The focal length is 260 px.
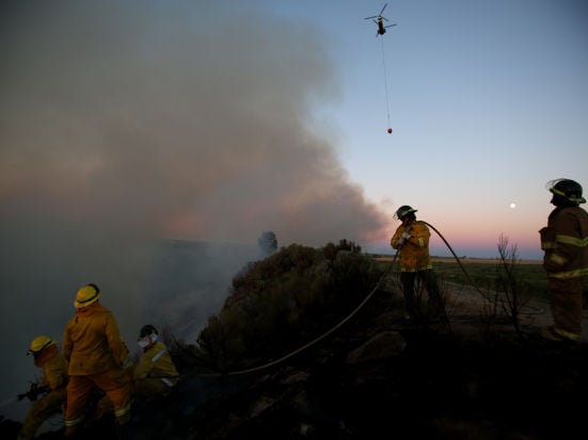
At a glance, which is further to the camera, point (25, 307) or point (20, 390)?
point (25, 307)

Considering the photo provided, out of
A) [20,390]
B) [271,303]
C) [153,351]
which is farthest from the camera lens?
[20,390]

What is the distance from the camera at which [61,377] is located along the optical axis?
4782 mm

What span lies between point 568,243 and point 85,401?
25.9 feet

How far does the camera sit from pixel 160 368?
16.6ft

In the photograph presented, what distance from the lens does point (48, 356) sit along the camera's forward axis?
480 cm

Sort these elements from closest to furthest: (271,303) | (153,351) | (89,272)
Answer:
(153,351), (271,303), (89,272)

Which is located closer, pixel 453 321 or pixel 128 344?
pixel 453 321

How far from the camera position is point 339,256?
10.3 metres

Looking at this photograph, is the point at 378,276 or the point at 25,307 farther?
the point at 25,307

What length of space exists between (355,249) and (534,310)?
7088mm

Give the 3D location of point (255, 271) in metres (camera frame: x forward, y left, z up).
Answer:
(16.66, 2.44, -3.31)

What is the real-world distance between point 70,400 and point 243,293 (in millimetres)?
10235

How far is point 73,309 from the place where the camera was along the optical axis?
3510 centimetres

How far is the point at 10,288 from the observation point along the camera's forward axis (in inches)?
1205

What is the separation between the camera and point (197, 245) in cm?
5381

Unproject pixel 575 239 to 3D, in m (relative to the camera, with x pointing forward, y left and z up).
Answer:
(3.71, -4.07, -0.28)

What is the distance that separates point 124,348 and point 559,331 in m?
6.87

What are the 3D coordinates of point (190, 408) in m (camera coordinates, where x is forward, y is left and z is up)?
(4.74, 1.87, -3.44)

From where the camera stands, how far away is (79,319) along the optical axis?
14.1 feet

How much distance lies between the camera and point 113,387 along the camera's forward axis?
437 cm

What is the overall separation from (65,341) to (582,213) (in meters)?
8.29

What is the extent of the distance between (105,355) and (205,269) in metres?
37.9
